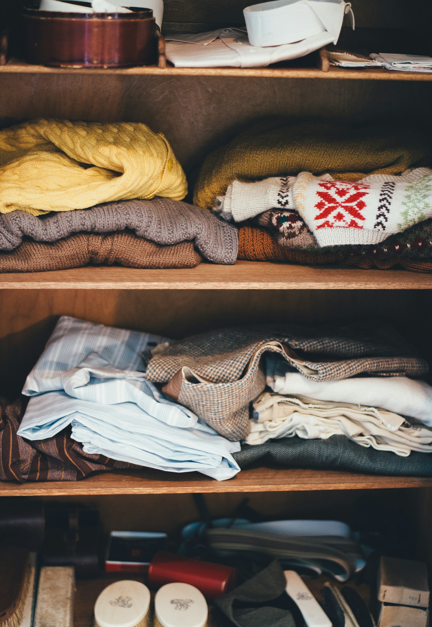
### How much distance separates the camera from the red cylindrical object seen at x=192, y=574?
The depth is 1113 mm.

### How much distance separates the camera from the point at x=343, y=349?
The depth is 1068 mm.

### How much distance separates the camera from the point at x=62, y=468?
The depth is 1012 mm.

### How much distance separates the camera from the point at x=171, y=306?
The depth is 1174 mm.

